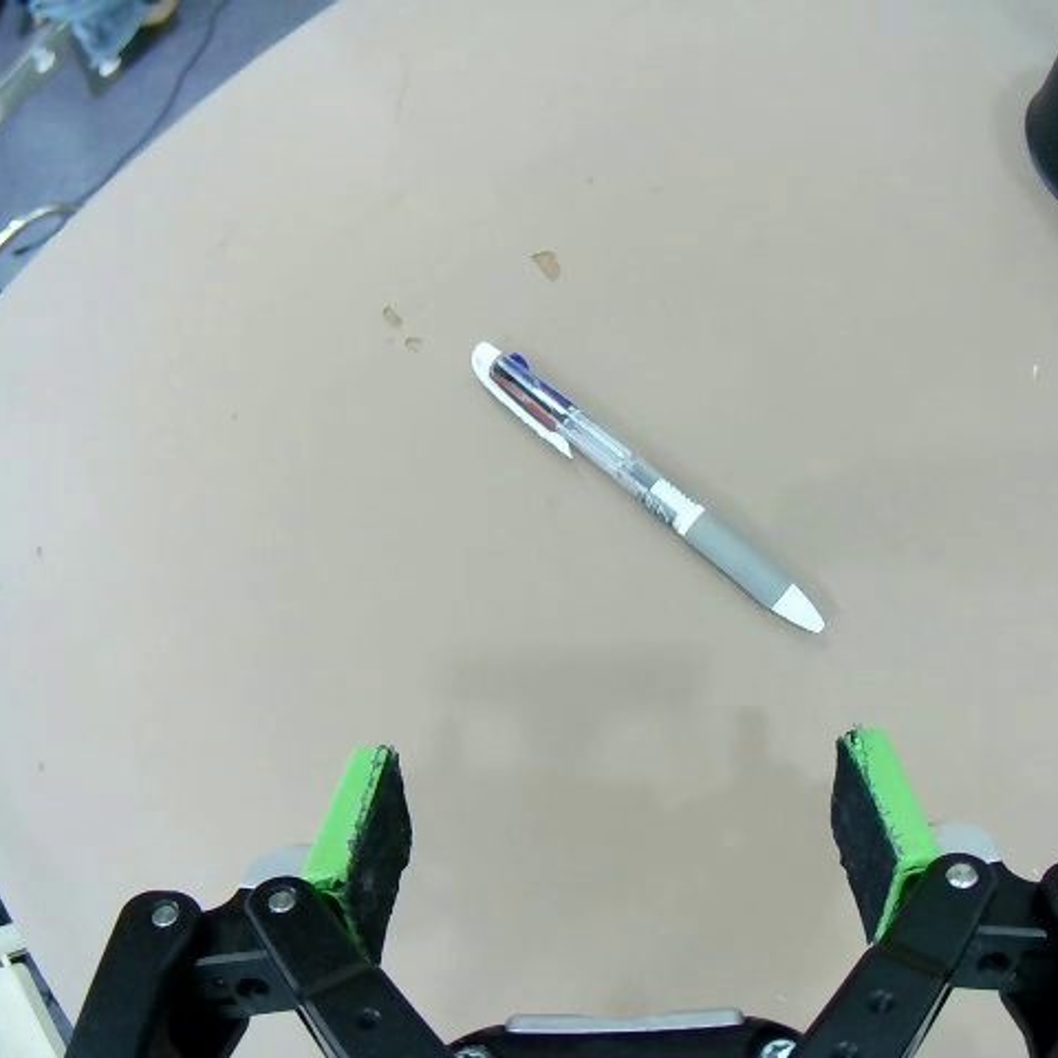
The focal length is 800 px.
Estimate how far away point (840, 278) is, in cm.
24.9
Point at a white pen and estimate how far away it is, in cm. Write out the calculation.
Pixel: (644, 488)
Edges: (474, 349), (816, 631)
Span in pixels = √((816 − 474)² + (631 − 349)²) = 443 px
Physical span ≈ 14.1 cm
Depth = focal length × physical span ÷ span in pixels = 800 × 14.1 ÷ 443 = 25.5 cm
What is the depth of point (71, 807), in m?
0.27
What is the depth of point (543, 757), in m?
0.25
